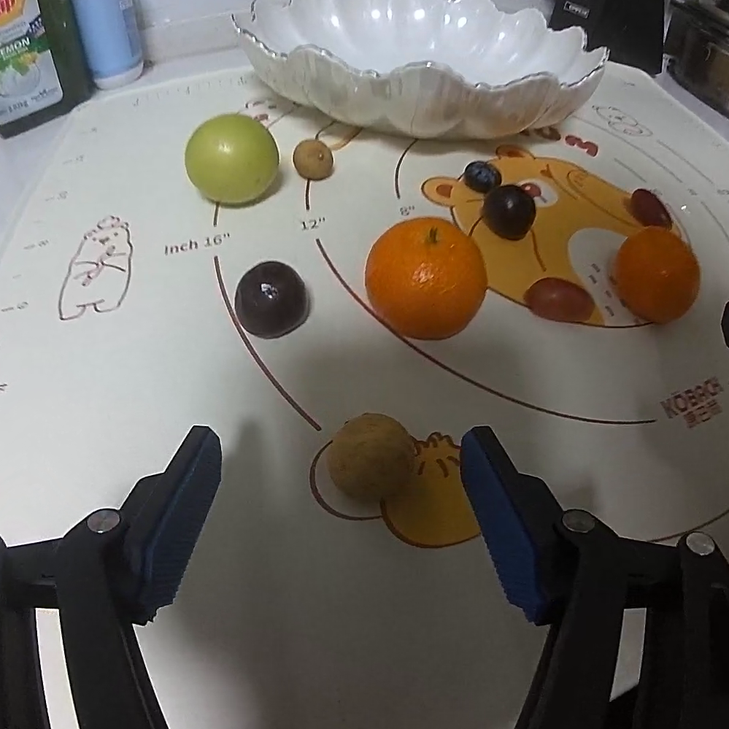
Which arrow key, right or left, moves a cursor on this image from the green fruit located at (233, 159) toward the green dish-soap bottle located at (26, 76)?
Left.
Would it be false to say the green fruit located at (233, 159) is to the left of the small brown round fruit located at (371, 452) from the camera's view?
No.
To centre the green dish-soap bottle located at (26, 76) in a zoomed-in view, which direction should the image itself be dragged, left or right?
Right.
